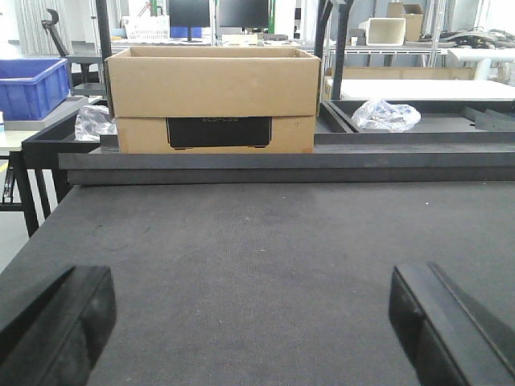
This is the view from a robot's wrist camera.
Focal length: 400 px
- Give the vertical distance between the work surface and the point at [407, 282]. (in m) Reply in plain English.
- Relative to the work surface, the height of the point at [407, 282] is 0.33 m.
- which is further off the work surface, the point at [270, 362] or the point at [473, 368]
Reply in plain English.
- The one that's higher is the point at [473, 368].
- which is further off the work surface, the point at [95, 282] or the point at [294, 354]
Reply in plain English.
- Of the point at [95, 282] and the point at [294, 354], the point at [95, 282] is higher.
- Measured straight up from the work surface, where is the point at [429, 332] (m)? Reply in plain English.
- Relative to the work surface, the height of the point at [429, 332] is 0.32 m.
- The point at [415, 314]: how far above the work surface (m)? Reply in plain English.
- Measured up from the work surface, the point at [415, 314] is at 0.32 m.
